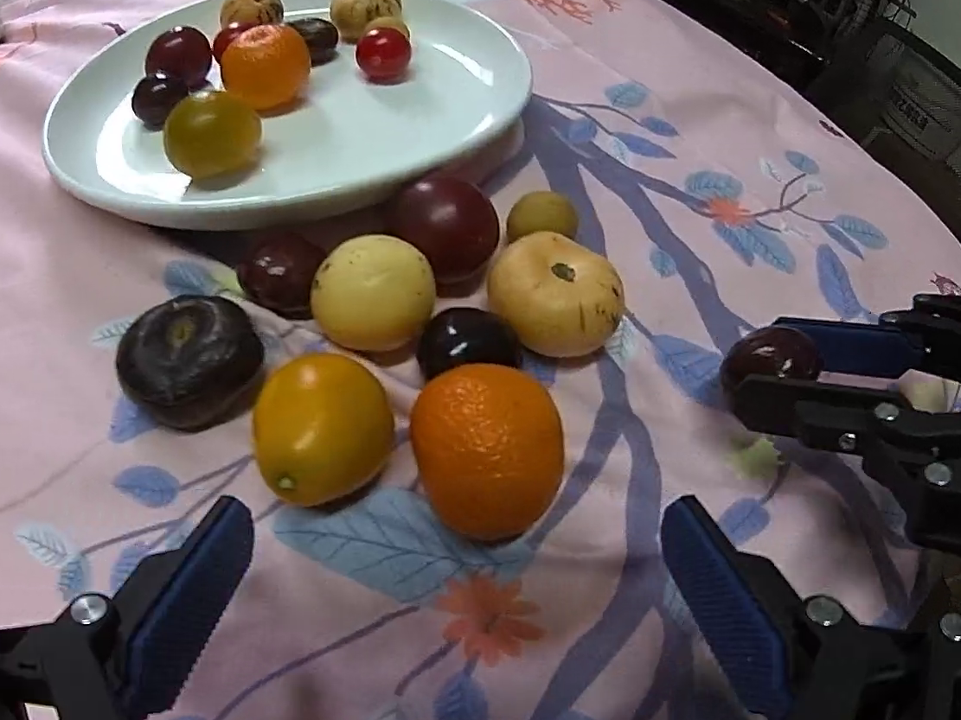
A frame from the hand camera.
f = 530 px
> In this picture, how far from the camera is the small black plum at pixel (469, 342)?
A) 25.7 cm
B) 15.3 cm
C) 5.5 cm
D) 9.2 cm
B
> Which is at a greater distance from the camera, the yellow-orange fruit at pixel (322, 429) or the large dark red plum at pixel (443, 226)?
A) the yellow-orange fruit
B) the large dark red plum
B
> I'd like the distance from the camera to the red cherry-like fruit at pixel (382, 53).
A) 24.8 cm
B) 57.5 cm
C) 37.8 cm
A
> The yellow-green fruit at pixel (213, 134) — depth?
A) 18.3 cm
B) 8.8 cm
A
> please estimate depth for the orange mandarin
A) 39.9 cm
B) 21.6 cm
B
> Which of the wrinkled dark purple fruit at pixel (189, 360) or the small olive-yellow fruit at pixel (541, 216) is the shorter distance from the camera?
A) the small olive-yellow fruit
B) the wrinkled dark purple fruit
B
